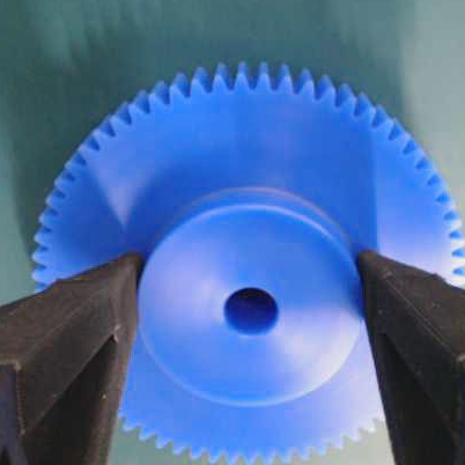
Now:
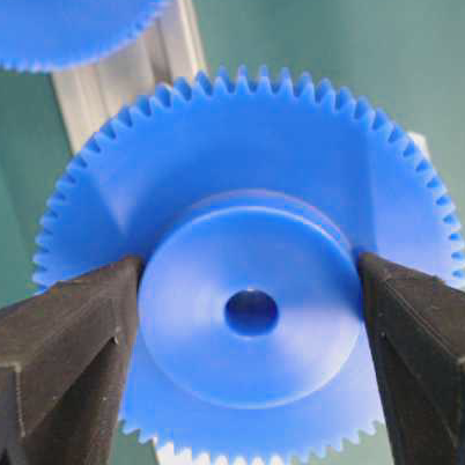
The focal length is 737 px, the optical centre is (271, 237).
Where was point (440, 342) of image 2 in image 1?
on the gripper
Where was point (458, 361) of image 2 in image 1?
on the gripper
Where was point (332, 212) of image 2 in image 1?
moved
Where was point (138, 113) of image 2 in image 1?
moved
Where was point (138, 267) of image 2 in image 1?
moved
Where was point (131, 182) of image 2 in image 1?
moved
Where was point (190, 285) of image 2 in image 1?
moved
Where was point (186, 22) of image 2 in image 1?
out of view
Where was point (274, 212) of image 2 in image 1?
moved
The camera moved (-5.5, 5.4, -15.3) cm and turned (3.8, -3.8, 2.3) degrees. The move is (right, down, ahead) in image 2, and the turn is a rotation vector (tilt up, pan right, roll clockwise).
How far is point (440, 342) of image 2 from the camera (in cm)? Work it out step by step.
In image 1: it moves with the camera, so can't triangulate
Depth: about 10.2 cm
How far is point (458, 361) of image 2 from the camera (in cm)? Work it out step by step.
In image 1: it moves with the camera, so can't triangulate
Depth: about 9.4 cm
